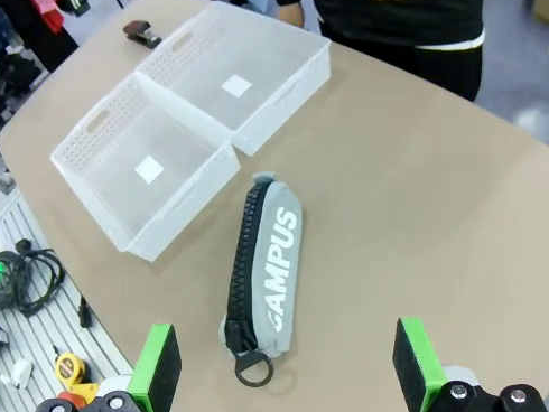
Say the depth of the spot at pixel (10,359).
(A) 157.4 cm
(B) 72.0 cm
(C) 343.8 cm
B
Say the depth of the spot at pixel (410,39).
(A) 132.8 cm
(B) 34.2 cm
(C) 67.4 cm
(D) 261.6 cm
C
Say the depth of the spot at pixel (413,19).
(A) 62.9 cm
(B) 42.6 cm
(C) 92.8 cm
A
